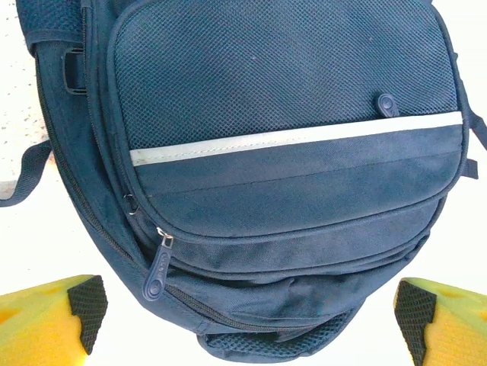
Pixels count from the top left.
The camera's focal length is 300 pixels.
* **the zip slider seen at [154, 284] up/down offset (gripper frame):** down: 0.055 m
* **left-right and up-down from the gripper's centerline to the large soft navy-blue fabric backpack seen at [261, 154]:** right: 0.008 m and up: 0.006 m
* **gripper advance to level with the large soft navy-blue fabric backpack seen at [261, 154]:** 0.101 m
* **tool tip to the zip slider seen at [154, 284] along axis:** 0.055 m
